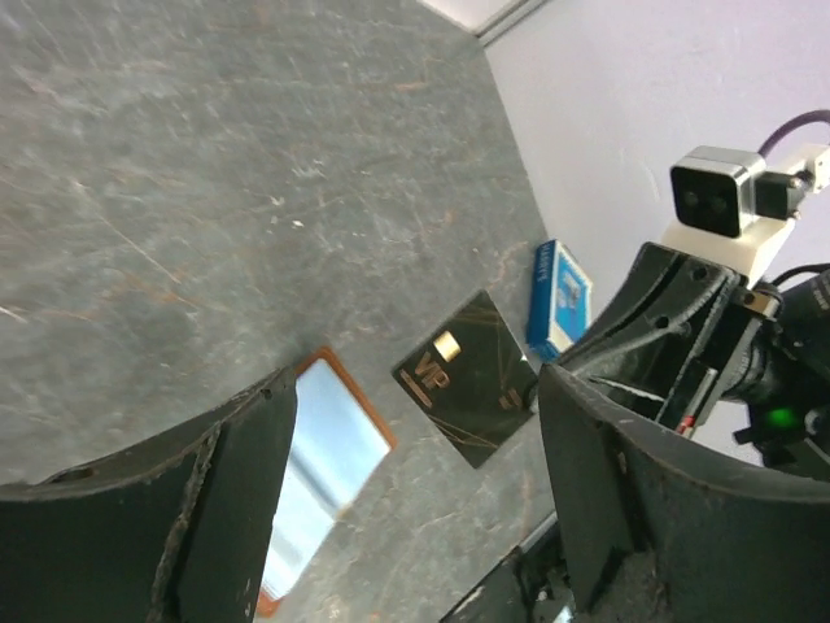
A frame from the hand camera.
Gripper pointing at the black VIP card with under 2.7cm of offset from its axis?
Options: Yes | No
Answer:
No
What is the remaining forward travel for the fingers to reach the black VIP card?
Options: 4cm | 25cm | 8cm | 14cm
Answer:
4cm
